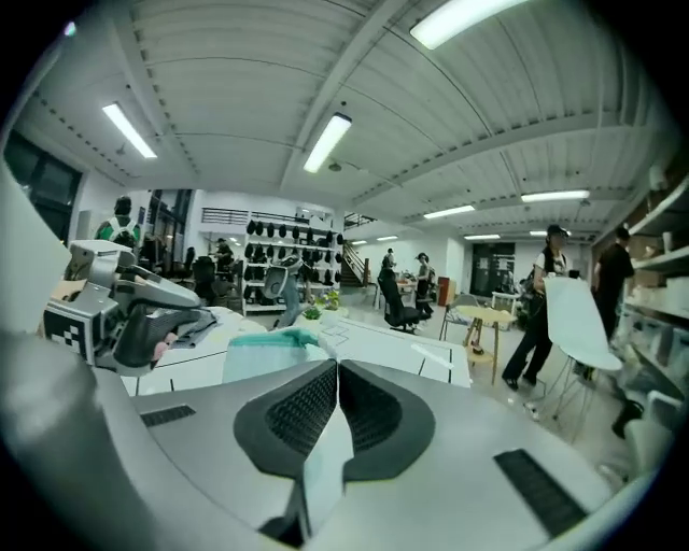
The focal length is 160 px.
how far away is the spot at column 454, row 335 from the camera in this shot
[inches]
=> 93.6 inches.
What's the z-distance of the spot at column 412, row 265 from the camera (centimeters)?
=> 460.0 centimeters.
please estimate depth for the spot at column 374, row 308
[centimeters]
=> 425.3 centimeters.
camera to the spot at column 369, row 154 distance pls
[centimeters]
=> 222.6 centimeters.
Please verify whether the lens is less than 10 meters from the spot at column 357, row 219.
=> Yes.
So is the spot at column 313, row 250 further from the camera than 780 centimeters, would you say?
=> No.
